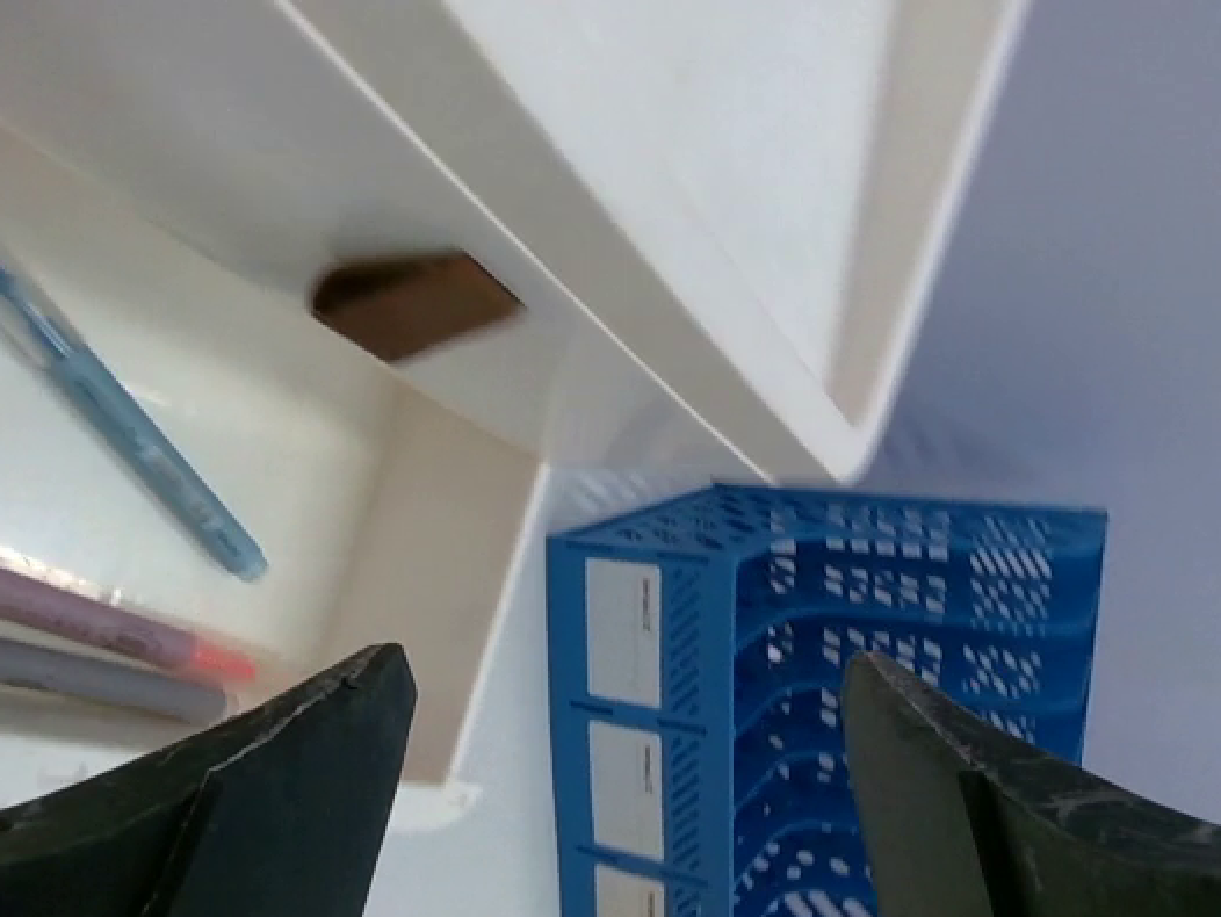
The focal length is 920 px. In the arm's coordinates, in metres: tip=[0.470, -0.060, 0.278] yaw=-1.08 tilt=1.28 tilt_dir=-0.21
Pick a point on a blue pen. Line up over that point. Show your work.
Blue pen: pixel (128, 419)
Where the gripper would land: (40, 617)
Error right in the image ~ 0.023 m
Error up in the image ~ 0.049 m
Image right, in the arm's axes = (cos(yaw), sin(yaw)) = (cos(-1.08), sin(-1.08)) = (0.471, -0.882)
Image up, in the arm's axes = (-sin(yaw), cos(yaw)) = (0.882, 0.471)
Move = error right * image right + error up * image up = 0.023 * (0.471, -0.882) + 0.049 * (0.882, 0.471) = (0.054, 0.003) m
Goal = tip + move = (0.470, -0.060) + (0.054, 0.003) = (0.524, -0.057) m
Distance to move = sqrt(0.054**2 + 0.003**2) = 0.054 m
Lined up before moving (within 0.02 m)? 0.054 >= 0.02, so no
